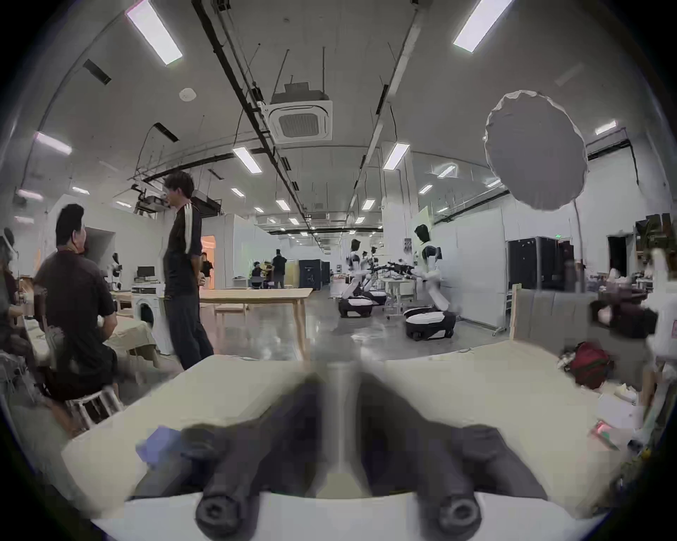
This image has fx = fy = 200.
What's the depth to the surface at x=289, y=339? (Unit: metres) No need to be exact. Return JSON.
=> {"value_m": 2.72}
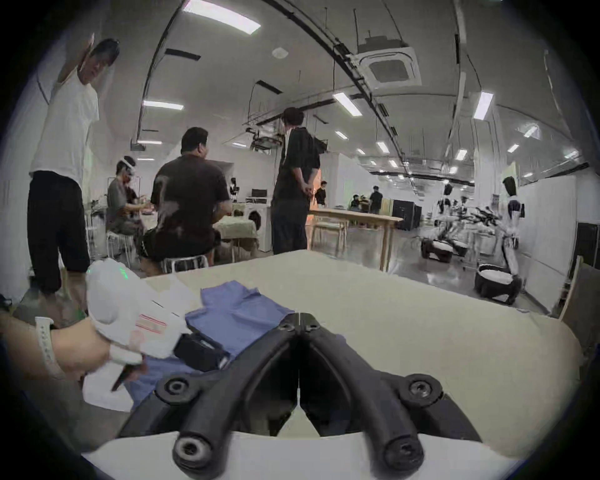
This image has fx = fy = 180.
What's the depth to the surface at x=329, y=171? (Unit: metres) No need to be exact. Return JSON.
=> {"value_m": 7.00}
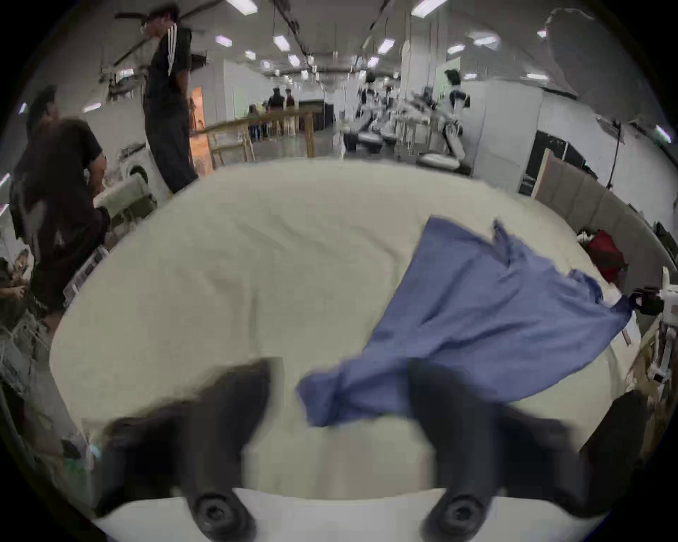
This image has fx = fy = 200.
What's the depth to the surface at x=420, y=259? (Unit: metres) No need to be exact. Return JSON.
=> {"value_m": 0.35}
